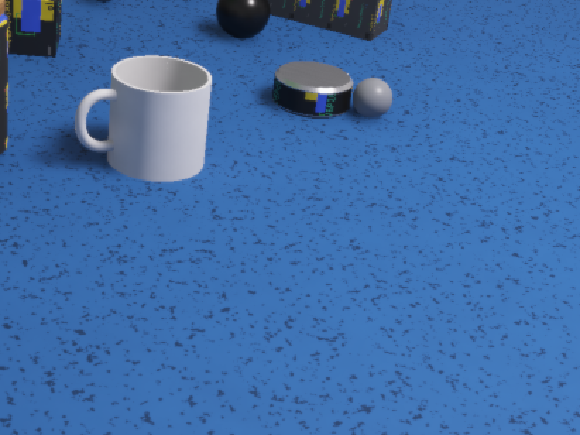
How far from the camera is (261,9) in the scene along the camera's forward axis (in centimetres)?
139.9

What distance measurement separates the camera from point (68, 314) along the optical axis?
85.5cm

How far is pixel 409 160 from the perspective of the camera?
117.4cm

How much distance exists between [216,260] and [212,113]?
303 mm

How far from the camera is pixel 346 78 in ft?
4.123

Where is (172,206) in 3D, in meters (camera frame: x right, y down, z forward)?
(-0.103, -0.009, 1.023)

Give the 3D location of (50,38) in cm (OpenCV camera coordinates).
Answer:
(-26.5, -19.7, 128.9)

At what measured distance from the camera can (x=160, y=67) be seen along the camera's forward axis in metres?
1.103

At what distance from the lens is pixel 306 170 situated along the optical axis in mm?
1123

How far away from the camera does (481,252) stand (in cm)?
102.0

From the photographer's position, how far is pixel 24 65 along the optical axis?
127.0 centimetres
